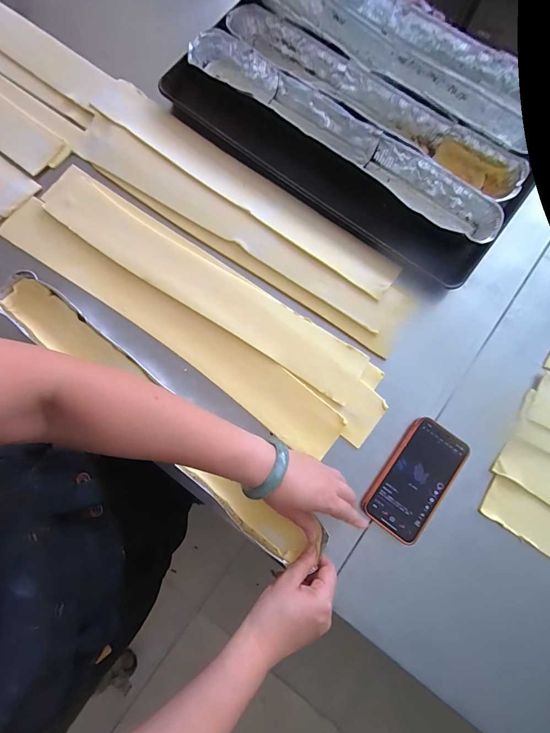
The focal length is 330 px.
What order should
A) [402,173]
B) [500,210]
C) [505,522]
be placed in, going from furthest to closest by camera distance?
1. [402,173]
2. [500,210]
3. [505,522]

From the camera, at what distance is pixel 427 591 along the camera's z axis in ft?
1.464

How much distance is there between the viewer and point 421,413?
1.581 feet

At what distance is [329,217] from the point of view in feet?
1.700

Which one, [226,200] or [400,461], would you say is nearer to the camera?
[400,461]

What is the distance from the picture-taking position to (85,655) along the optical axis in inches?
13.85

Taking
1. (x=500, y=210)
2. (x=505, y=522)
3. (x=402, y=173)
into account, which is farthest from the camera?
(x=402, y=173)

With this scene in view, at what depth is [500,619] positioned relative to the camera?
43.7 centimetres

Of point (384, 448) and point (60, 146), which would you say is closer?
point (384, 448)

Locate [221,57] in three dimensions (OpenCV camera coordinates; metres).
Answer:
(-0.097, -0.566, 0.601)

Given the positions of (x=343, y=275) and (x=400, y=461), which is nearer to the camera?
(x=400, y=461)

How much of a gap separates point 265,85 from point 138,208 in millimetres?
325

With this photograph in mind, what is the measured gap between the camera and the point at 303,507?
1.190ft

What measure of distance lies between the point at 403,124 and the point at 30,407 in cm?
69.1

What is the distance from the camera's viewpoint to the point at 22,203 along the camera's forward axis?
0.532 m

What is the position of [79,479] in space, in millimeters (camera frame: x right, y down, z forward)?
(-252, 146, 423)

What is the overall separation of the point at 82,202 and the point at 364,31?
56.4 cm

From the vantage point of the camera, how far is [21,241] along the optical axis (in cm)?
51.8

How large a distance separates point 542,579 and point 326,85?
2.816ft

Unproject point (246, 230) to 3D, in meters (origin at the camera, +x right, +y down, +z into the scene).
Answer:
(-0.046, -0.219, 0.526)

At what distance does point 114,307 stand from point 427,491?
1.738 ft

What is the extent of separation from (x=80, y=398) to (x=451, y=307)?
507 mm

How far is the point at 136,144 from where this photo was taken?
54.4 cm
